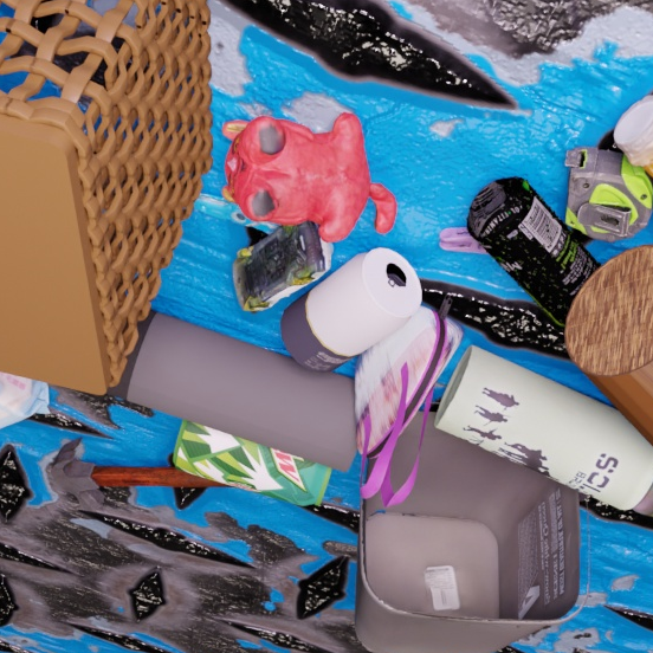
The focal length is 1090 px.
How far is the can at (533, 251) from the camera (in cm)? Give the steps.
Edge pixels: (480, 190), (578, 290)
Actual size ≈ 10.0 cm
Size in the image = √((578 - 480)² + (290 - 190)²) = 140 px
Depth = focal length · actual size / size in the image = 1090 · 10.0 / 140 = 77.9 cm
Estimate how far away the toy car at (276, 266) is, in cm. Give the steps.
Edge pixels: (237, 298), (331, 243)
Actual size ≈ 8.3 cm
Size in the image = √((331 - 237)² + (298 - 243)²) = 109 px
Depth = focal length · actual size / size in the image = 1090 · 8.3 / 109 = 83.0 cm
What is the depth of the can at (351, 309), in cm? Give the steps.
Edge pixels: (289, 354), (413, 268)
Actual size ≈ 11.8 cm
Size in the image = √((413 - 289)² + (354 - 268)²) = 151 px
Depth = focal length · actual size / size in the image = 1090 · 11.8 / 151 = 85.2 cm
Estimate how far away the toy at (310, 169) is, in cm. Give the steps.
Edge pixels: (223, 195), (393, 195)
Actual size ≈ 11.9 cm
Size in the image = 393 - 223 = 170 px
Depth = focal length · actual size / size in the image = 1090 · 11.9 / 170 = 76.3 cm
